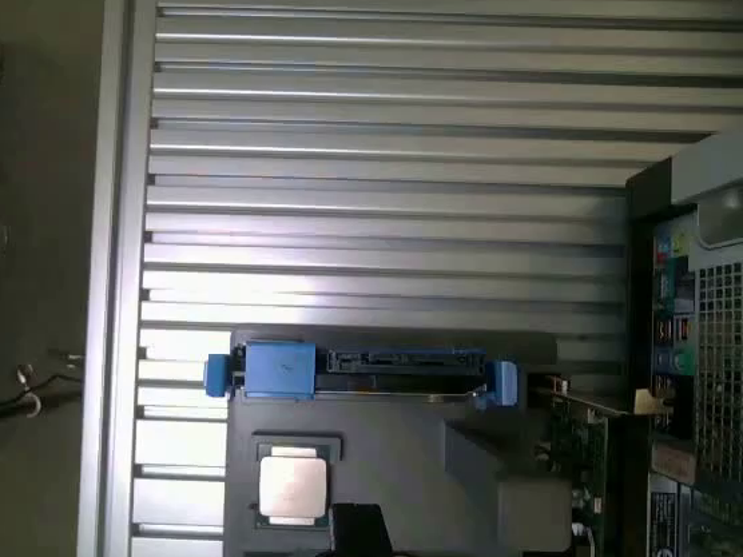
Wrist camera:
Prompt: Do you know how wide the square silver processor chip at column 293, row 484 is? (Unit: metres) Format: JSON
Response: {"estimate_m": 0.042}

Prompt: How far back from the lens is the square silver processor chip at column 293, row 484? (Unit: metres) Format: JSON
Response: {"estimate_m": 0.332}

